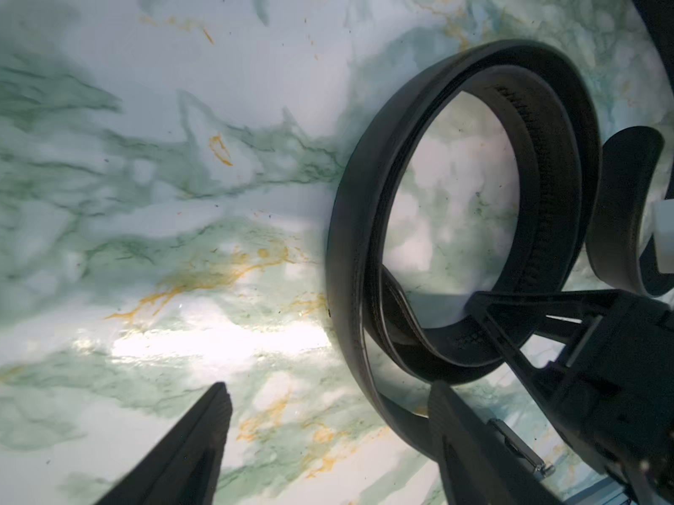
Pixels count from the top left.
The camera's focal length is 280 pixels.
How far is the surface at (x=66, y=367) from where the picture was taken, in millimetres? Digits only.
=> 106
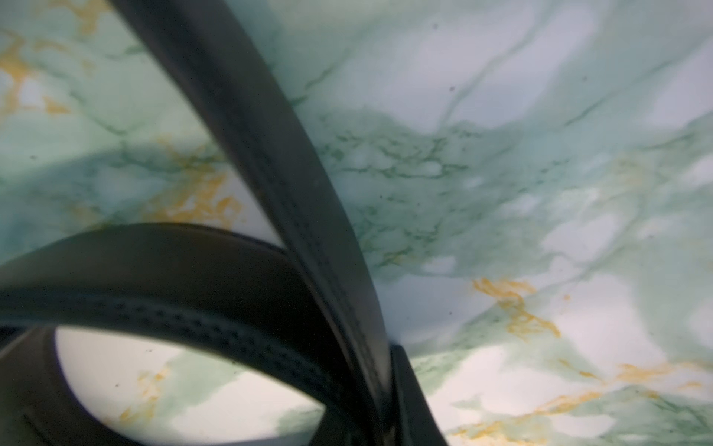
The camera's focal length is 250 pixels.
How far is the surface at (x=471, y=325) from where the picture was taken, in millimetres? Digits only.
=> 91
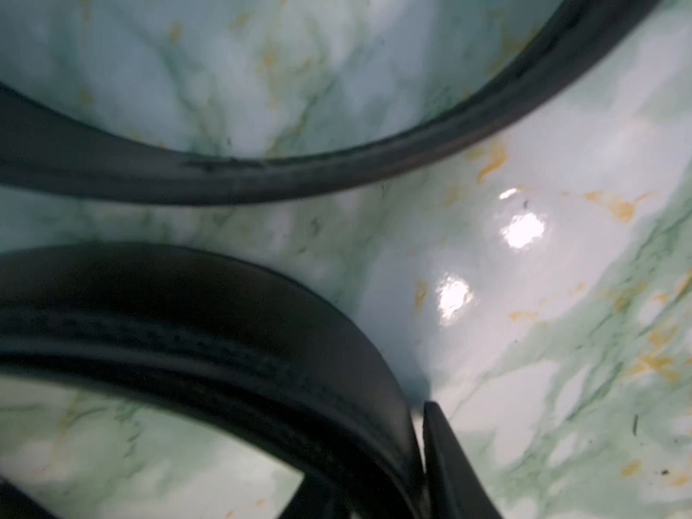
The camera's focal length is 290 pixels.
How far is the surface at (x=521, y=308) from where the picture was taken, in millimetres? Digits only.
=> 83
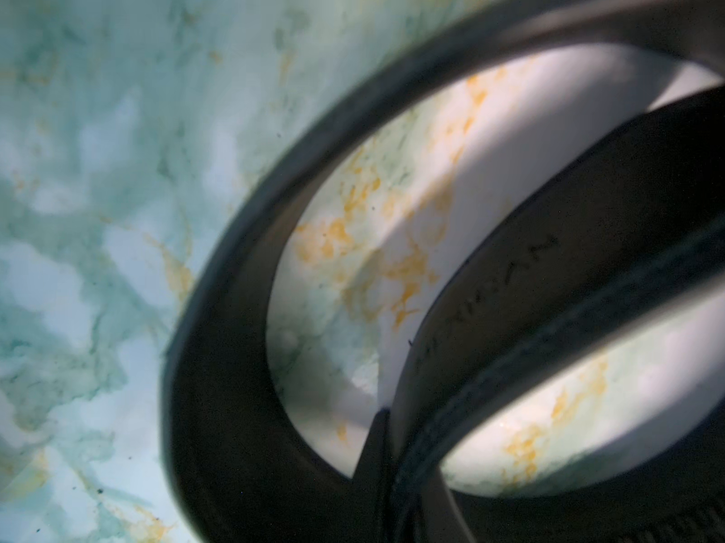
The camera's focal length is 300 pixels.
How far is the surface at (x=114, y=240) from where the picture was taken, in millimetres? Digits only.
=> 82
